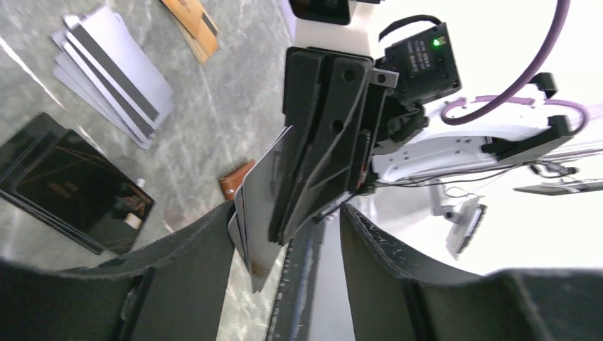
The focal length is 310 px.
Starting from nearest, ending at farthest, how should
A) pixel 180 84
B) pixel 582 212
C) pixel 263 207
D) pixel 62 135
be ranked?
pixel 263 207, pixel 62 135, pixel 180 84, pixel 582 212

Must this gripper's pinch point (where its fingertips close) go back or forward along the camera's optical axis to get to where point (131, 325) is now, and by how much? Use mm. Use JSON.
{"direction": "back", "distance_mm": 91}

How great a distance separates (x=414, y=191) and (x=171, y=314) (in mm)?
1279

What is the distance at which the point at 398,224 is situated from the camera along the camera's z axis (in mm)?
1350

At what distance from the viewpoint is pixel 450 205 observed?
102.9 cm

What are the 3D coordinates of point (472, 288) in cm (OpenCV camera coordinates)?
(2.3, 1.5, 4.0)

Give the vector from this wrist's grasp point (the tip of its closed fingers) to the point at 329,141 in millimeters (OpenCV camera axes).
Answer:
(25, -37, 47)

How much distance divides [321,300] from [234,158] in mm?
343

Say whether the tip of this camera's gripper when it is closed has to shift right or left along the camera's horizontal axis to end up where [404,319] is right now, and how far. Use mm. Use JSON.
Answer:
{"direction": "right", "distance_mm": 25}

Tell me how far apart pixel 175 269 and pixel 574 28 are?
92.1 centimetres

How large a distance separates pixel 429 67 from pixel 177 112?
0.241 metres

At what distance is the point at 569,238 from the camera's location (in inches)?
45.19

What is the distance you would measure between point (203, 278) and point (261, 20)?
0.561 meters

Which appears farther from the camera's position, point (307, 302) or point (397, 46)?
point (307, 302)

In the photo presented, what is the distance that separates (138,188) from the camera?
0.810ft

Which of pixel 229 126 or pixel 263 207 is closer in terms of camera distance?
pixel 263 207

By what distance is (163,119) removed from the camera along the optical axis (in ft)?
0.924

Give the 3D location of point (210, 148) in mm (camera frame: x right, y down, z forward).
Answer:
(-103, -27, 349)

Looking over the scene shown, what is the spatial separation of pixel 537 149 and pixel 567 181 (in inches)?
21.09

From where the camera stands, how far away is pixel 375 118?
22.5cm

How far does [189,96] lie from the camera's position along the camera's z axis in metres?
0.332

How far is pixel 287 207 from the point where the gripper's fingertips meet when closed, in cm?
4.0

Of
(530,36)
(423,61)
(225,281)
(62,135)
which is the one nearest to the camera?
(225,281)

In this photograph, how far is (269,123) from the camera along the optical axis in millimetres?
515

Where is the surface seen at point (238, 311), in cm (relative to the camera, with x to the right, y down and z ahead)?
(-7.0, 15.7, 34.4)

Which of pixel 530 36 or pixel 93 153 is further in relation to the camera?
pixel 530 36

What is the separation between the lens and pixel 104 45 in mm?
238
